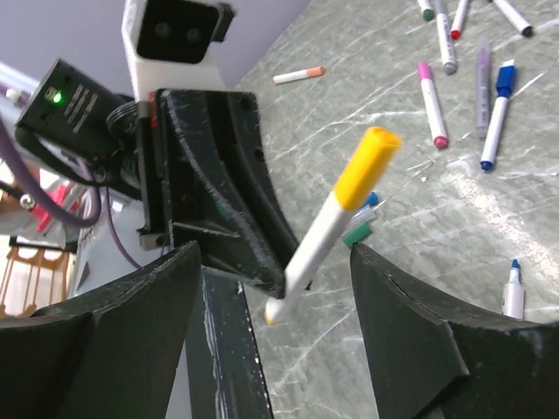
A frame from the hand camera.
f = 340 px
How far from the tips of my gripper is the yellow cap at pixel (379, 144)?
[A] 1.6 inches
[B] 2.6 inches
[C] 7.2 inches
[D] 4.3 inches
[B]
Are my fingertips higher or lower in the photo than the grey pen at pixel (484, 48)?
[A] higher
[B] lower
[B]
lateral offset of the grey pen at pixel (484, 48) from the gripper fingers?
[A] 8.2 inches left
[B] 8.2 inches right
[B]
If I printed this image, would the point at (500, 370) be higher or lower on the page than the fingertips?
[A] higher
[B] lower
[B]
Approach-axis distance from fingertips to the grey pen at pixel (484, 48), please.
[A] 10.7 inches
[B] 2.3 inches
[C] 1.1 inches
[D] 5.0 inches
[A]
